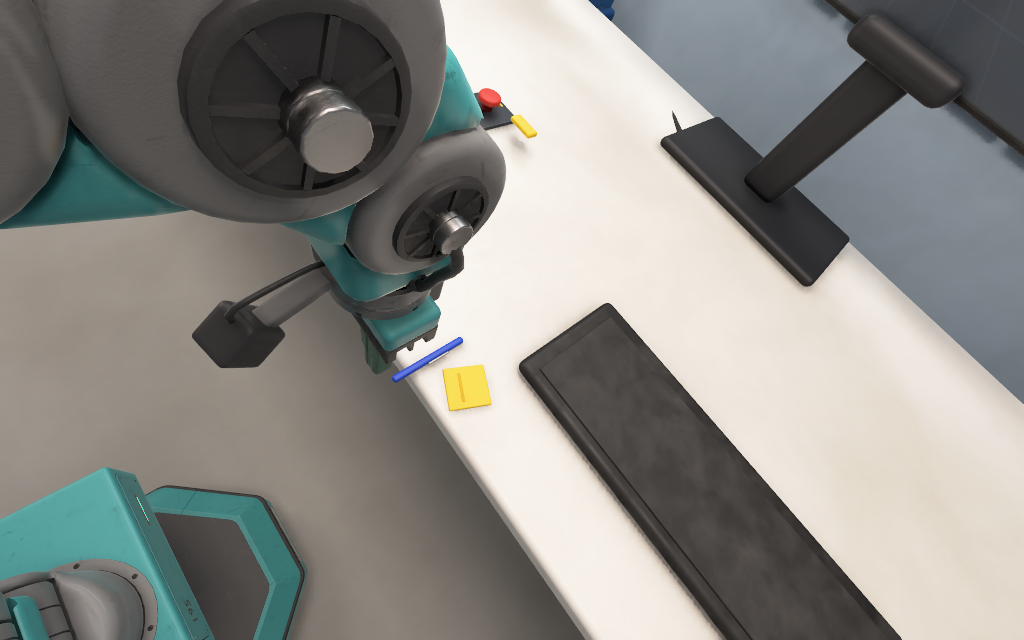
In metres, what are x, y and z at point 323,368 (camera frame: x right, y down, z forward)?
(-0.558, 0.144, 1.140)

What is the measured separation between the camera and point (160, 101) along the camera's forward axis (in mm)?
63

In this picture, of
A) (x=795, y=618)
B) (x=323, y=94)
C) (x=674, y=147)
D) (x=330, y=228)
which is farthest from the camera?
(x=674, y=147)

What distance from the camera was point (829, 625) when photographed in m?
0.465

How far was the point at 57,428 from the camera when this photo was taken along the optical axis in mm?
899

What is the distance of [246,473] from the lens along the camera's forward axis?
3.177 feet

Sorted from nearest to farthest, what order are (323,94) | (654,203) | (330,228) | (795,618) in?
(323,94), (330,228), (795,618), (654,203)

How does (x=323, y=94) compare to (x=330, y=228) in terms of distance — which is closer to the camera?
(x=323, y=94)

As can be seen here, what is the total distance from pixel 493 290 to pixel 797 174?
72.5 centimetres

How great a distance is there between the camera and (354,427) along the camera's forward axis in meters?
1.092

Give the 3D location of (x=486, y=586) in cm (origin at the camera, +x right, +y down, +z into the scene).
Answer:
(-6.7, 70.1, 101.3)

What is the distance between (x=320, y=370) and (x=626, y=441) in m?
0.957

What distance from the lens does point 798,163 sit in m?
0.803

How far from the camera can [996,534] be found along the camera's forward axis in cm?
65.8

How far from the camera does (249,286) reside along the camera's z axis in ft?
3.888

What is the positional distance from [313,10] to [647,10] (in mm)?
2605

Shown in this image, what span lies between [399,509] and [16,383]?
95.2 centimetres

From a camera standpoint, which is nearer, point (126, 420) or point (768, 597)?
point (768, 597)

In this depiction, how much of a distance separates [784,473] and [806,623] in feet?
0.620

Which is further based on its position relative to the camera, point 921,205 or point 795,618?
point 921,205

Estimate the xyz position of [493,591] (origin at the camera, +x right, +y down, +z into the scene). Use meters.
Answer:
(-0.049, 0.714, 1.012)

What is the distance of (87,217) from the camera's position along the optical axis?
7.6cm

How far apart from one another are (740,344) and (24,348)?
1.627 m
